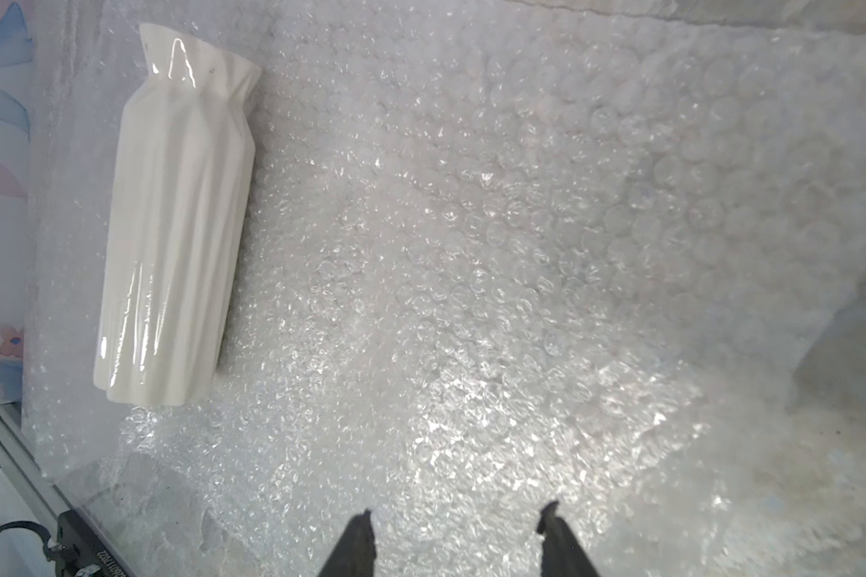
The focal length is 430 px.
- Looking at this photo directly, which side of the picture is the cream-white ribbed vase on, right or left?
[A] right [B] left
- B
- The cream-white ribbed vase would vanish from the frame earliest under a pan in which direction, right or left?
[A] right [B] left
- A
